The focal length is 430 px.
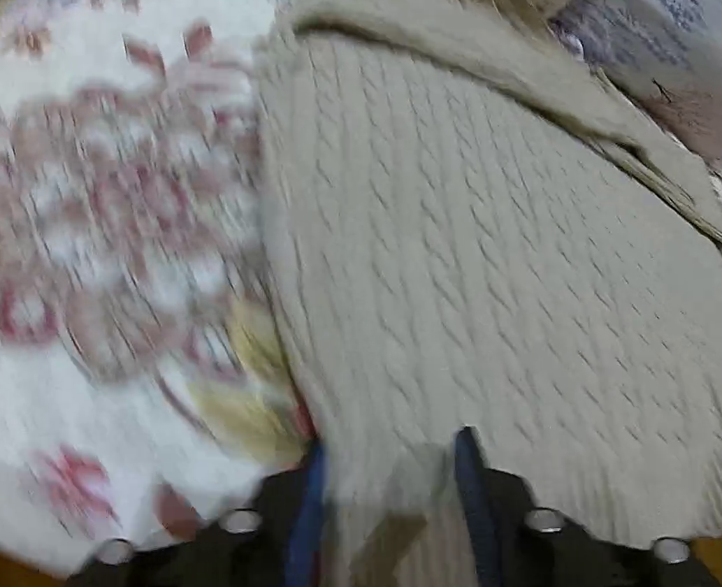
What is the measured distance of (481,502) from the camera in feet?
0.27

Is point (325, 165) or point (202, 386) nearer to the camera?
point (202, 386)

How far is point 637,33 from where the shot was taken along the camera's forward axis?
348 mm

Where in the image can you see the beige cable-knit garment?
[501, 271]

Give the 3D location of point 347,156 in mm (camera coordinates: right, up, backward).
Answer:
(-6, 56, -170)

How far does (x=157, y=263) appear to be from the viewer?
13.3cm

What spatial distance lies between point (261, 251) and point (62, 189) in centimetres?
8.3

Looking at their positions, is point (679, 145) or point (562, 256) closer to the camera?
point (562, 256)

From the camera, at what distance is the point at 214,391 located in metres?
0.12

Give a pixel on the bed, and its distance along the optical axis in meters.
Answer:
(47, 193), 0.125 meters

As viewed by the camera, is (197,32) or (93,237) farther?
(197,32)

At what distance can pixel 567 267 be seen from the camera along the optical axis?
0.20 m

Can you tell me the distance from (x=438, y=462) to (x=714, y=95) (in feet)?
1.91

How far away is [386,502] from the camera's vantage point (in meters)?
0.12

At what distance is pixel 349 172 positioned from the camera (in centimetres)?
16.6

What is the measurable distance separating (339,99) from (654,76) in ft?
1.50

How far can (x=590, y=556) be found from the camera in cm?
5.7

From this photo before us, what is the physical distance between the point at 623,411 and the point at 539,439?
0.06 metres

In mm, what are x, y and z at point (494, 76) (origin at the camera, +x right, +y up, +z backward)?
(93, 161, -273)
